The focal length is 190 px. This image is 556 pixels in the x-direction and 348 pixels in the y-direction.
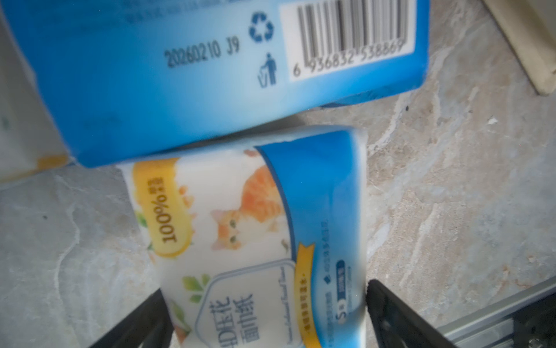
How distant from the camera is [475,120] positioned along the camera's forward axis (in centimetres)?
15.1

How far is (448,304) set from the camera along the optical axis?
198 mm

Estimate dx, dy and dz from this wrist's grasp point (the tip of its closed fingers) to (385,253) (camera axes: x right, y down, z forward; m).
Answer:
(0.098, 0.012, 0.076)

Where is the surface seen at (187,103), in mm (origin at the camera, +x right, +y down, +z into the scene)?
(-28, -22, 63)

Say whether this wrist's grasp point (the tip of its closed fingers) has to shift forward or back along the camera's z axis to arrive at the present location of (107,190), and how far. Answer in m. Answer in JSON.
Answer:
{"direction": "forward", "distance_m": 0.033}

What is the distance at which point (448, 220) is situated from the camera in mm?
172

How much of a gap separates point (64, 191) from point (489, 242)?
348 millimetres

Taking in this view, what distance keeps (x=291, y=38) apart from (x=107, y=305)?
20.4 centimetres

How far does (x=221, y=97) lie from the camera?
6.4 cm

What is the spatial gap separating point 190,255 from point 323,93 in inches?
2.87

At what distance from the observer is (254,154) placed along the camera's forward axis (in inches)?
2.67

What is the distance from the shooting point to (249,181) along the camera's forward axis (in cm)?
6.8

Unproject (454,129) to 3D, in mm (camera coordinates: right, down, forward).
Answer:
(140, -35, 150)

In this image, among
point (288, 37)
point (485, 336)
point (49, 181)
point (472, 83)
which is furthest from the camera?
point (485, 336)

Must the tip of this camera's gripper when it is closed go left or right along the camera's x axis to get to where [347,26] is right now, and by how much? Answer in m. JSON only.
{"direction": "right", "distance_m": 0.024}

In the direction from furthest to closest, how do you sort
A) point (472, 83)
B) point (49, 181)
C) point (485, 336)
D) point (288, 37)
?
point (485, 336)
point (472, 83)
point (49, 181)
point (288, 37)

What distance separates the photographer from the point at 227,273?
2.93 inches

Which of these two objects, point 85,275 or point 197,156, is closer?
point 197,156

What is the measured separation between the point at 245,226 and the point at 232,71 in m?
0.049

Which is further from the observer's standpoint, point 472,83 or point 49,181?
point 472,83

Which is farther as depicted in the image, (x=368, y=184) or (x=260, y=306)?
(x=368, y=184)

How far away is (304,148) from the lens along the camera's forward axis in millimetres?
70

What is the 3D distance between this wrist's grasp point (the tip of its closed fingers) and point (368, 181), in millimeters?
105

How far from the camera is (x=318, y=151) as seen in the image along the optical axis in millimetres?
70

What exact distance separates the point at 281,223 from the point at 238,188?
20mm

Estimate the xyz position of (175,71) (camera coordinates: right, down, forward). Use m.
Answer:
(-0.031, -0.031, 0.060)

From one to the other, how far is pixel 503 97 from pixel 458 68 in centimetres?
4.8
